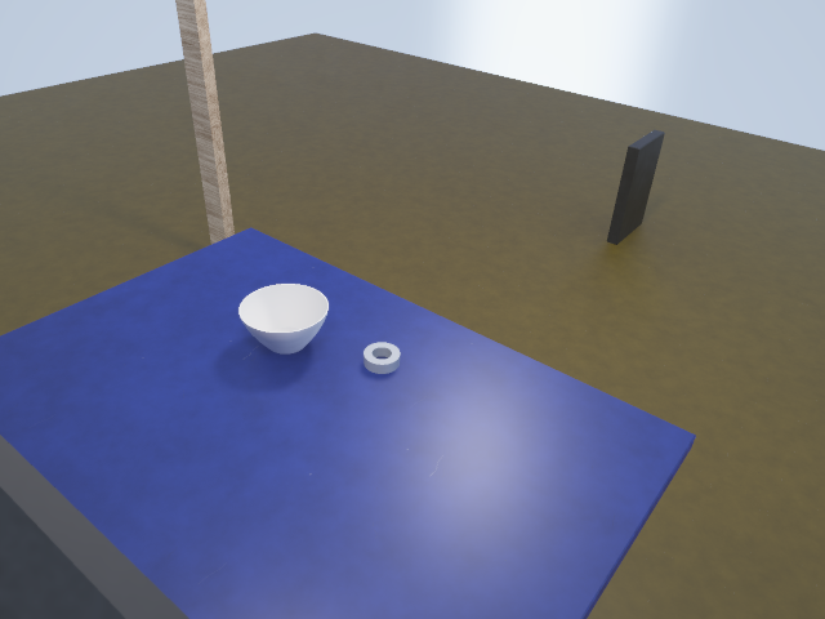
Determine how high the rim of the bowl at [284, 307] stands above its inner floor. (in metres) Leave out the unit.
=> 0.066
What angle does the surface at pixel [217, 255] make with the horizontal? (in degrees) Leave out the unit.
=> 0
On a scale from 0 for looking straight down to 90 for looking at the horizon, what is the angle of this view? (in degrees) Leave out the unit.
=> 56
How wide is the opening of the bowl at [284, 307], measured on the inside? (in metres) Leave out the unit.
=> 0.141
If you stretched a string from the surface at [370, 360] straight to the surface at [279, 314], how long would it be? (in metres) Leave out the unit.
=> 0.199
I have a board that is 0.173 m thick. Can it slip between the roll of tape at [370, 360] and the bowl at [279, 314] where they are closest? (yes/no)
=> no
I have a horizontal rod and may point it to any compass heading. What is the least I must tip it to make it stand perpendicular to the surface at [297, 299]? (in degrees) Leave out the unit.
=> 26
